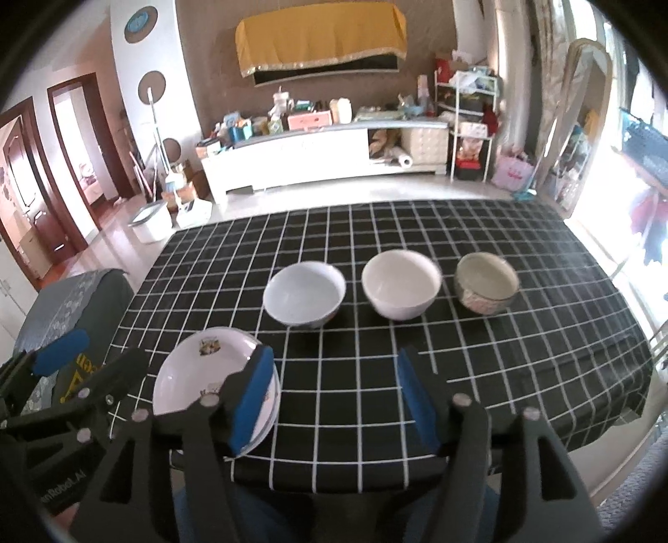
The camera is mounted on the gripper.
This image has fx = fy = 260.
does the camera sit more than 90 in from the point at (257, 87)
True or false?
False.
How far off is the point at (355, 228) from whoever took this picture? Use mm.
546 mm from the camera.
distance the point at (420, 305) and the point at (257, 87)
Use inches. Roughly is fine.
Roughly 78 in in a straight line.
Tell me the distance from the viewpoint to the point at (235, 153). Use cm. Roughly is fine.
The camera is 151 cm from the point at (235, 153).
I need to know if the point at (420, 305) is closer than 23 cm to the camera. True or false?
False.
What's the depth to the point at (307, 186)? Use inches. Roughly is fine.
Roughly 68 in.
